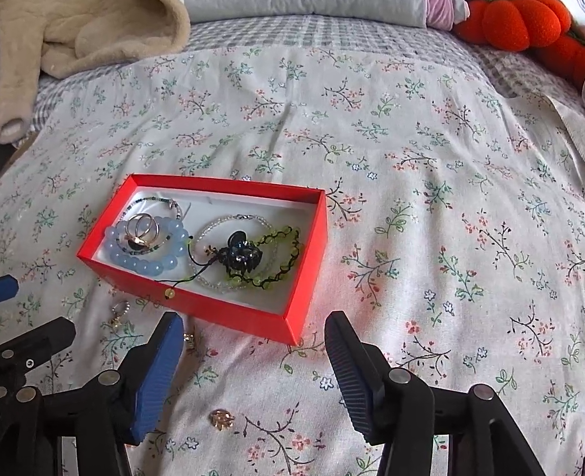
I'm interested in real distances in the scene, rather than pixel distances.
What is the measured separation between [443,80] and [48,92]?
0.943m

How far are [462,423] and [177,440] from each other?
0.173 meters

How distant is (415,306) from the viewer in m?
0.210

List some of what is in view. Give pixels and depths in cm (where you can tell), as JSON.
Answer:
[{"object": "small gold charm", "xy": [222, 420], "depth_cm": 16.8}, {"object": "earring", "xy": [189, 340]}]

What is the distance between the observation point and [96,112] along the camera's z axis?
1.528 feet

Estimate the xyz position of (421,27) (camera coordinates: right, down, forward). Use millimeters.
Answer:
(320, -485, 532)

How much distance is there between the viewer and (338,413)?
169 mm

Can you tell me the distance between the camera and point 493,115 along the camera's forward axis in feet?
1.094

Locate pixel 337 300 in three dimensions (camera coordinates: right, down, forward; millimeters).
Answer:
(34, 46, 217)

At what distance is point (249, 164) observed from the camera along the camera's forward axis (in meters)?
0.300

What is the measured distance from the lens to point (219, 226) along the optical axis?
0.223m

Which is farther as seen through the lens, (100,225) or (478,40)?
(478,40)

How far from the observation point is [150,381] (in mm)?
72

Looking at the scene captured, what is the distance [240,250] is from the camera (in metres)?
0.190

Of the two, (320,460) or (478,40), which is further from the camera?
(478,40)

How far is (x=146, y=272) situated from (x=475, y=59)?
0.732 metres

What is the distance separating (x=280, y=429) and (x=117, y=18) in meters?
0.962

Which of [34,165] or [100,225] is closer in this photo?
[100,225]
